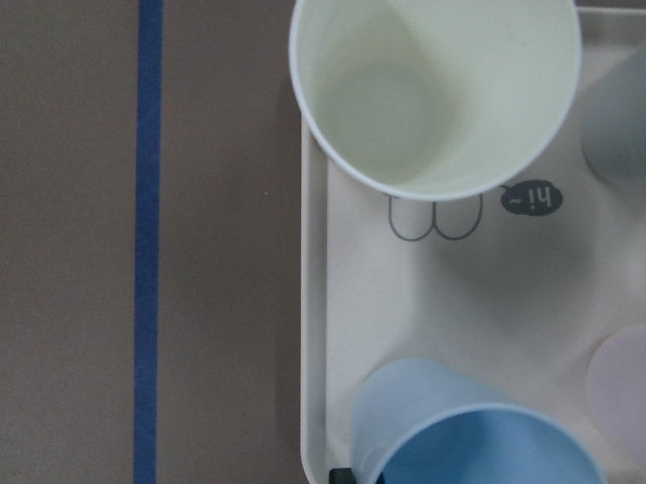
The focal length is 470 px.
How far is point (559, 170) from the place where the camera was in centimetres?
21.1

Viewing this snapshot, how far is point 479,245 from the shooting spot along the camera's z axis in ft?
0.692

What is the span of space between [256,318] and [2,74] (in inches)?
5.84

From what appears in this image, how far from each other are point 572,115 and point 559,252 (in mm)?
62

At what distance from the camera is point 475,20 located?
15.1 centimetres

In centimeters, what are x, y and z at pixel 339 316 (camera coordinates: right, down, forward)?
(0.7, 3.2, 20.8)

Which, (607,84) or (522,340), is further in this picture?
(522,340)

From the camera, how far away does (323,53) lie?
16.6 cm

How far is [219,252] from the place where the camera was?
0.671 feet

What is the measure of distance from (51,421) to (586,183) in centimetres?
26.1

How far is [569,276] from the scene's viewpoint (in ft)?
0.705

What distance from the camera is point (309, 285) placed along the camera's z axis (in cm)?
20.2

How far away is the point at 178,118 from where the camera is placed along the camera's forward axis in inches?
7.91

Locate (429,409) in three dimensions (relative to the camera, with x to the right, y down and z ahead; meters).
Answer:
(0.036, 0.056, 0.159)

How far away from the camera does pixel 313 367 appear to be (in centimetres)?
20.6

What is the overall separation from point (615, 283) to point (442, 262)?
0.082 metres

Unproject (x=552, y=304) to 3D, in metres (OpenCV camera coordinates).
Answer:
(0.105, 0.027, 0.215)

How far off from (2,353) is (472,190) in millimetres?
203

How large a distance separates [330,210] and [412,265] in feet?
0.145
